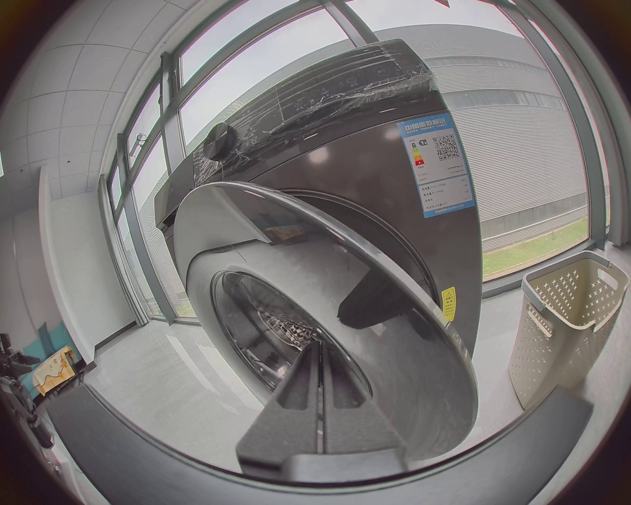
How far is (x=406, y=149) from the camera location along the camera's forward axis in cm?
15.2

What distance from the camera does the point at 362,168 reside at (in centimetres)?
17.2

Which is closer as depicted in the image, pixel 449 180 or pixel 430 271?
pixel 449 180

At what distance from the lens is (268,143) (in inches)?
7.36

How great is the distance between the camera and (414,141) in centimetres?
14.6

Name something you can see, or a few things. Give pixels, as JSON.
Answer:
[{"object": "laundry basket", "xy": [559, 354]}, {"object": "door", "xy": [395, 368]}]

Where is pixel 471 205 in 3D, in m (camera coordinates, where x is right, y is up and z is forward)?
(0.173, 0.052, 0.147)

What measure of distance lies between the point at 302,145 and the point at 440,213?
17.4 centimetres

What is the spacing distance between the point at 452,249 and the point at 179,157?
5.365ft

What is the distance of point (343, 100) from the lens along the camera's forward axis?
5.78 inches

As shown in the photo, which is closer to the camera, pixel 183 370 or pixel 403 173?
pixel 403 173

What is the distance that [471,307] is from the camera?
174 mm

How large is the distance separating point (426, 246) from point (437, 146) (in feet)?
0.369

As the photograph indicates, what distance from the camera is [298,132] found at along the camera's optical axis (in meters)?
0.174

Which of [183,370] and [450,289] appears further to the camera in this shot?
[183,370]

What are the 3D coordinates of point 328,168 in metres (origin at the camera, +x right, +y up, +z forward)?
(0.013, 0.096, 0.183)

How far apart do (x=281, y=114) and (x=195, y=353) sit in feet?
5.146

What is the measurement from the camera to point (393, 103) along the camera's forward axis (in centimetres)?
13.7
